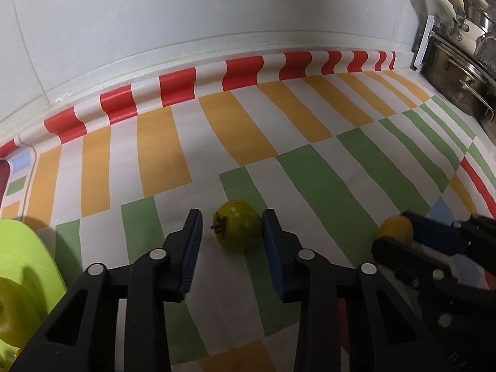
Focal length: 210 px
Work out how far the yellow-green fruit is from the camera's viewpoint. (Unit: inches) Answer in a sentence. It's roughly 4.3 in from the lens.
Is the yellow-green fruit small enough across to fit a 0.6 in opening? Nope.
